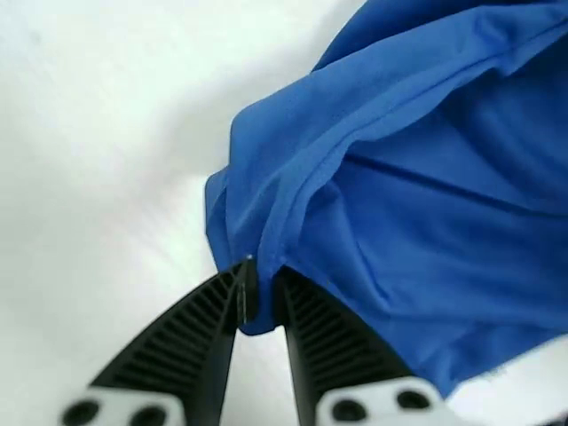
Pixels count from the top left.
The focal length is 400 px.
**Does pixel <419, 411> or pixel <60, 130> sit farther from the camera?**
pixel <60, 130>

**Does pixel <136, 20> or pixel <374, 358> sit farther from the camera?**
pixel <136, 20>

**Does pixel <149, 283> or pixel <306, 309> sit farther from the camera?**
pixel <149, 283>

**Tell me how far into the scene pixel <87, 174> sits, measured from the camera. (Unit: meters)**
0.213 metres

